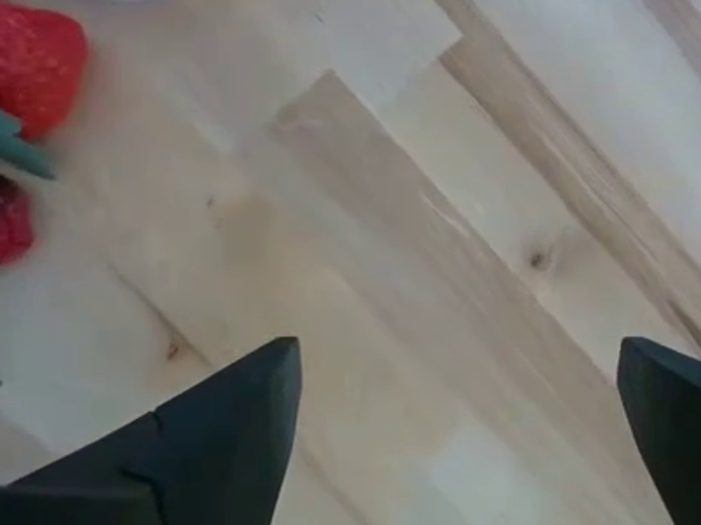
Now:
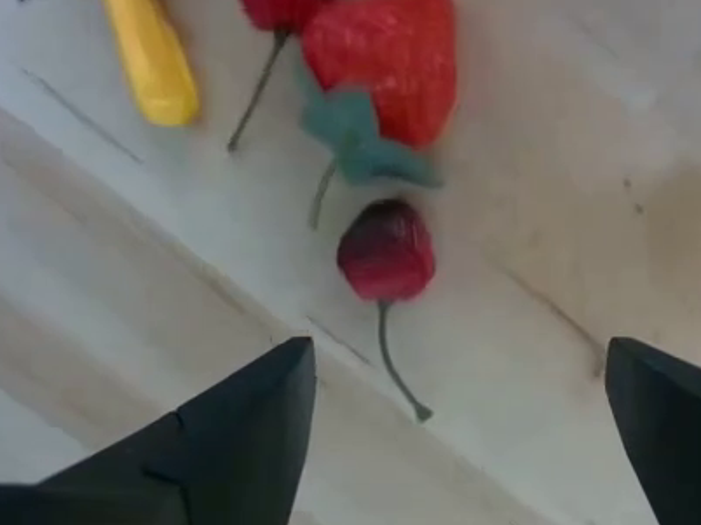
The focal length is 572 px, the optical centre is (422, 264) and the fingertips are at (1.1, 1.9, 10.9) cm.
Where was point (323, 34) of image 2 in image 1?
out of view
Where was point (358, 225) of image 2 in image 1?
out of view
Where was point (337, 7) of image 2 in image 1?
out of view
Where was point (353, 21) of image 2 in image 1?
out of view
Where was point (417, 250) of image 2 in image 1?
[9, 215]
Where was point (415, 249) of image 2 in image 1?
[7, 213]
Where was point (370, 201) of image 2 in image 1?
out of view
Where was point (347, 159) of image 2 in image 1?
out of view
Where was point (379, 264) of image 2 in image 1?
out of view
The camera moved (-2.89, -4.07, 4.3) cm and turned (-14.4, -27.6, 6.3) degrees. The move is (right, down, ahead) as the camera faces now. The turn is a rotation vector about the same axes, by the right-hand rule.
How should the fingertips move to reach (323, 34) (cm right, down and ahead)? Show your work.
In image 1: out of view, so can't triangulate
Estimated depth ≈ 10.0 cm
Right of the camera = (x − centre x) × depth ÷ focal length = (323 − 422) × 10.0 ÷ 572 = -1.7 cm
Down from the camera = (y − centre y) × depth ÷ focal length = (34 − 264) × 10.0 ÷ 572 = -4.0 cm
From the fingertips = (right, down, depth) − fingertips = (-1.7, -4.0, 10.0) − (1.1, 1.9, 10.9) = (-2.8, -5.9, -0.9) cm
Between the fingers? no
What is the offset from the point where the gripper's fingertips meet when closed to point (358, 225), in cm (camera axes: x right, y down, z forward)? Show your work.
In image 1: out of view, so can't triangulate
Estimated depth ≈ 12.1 cm
Right of the camera = (x − centre x) × depth ÷ focal length = (358 − 422) × 12.1 ÷ 572 = -1.4 cm
Down from the camera = (y − centre y) × depth ÷ focal length = (225 − 264) × 12.1 ÷ 572 = -0.8 cm
From the fingertips = (right, down, depth) − fingertips = (-1.4, -0.8, 12.1) − (1.1, 1.9, 10.9) = (-2.5, -2.7, 1.2) cm
Between the fingers? no
